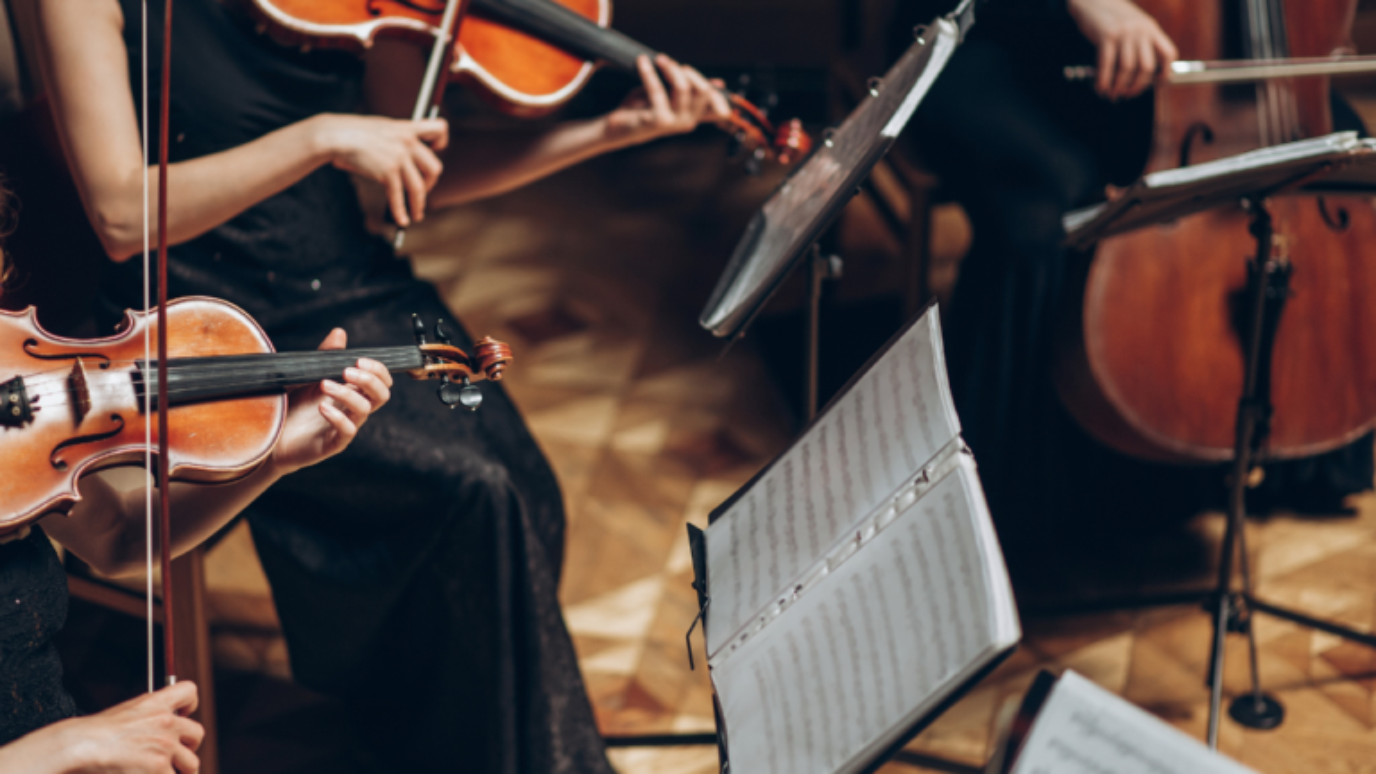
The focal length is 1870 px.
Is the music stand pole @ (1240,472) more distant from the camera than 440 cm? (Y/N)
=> N
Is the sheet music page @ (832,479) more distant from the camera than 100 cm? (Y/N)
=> Y
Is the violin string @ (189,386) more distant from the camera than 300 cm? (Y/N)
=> N
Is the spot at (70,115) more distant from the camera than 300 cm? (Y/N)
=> N
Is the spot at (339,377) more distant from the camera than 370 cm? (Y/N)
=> N
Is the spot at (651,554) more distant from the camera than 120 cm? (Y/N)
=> Y
